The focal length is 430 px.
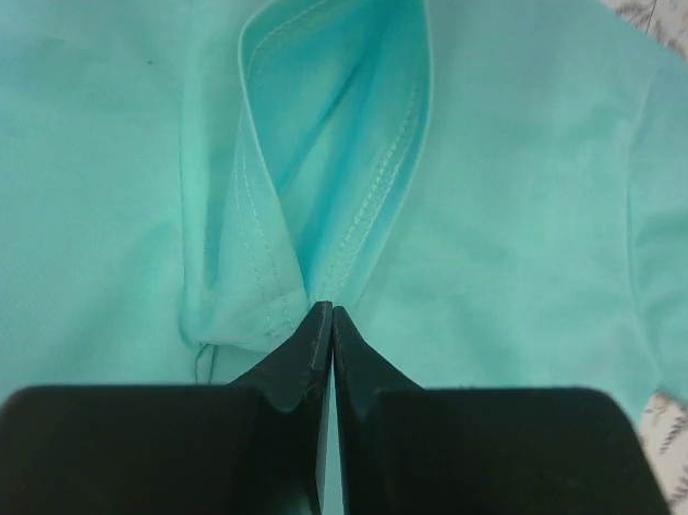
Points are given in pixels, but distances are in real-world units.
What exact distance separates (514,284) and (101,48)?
0.686 ft

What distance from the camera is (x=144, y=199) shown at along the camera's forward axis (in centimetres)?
16.7

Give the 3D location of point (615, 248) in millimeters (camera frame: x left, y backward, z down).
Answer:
(-146, -232, -5)

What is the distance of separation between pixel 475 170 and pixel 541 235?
4.9 cm

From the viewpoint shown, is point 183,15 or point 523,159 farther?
point 523,159

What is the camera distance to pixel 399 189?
18.6 centimetres

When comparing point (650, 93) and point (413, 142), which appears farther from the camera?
point (650, 93)

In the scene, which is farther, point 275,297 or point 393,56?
point 393,56

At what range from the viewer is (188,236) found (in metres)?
0.167

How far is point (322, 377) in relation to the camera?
87 mm

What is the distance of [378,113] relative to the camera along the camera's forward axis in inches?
7.20

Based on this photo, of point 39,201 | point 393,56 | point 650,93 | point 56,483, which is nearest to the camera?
point 56,483

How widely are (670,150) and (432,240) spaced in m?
0.159

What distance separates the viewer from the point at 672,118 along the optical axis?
246mm

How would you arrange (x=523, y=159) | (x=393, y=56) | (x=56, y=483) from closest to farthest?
(x=56, y=483), (x=393, y=56), (x=523, y=159)

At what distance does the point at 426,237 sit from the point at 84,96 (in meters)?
0.154

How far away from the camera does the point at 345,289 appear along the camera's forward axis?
0.179 m

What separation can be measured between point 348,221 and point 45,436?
0.149m

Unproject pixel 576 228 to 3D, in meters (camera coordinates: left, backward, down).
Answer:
(-0.121, -0.225, -0.015)

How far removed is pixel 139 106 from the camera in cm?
16.8

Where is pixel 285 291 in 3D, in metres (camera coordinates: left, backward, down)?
(0.022, -0.162, 0.013)

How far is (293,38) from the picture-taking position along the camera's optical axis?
0.583 feet

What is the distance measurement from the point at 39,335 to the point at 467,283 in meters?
0.181
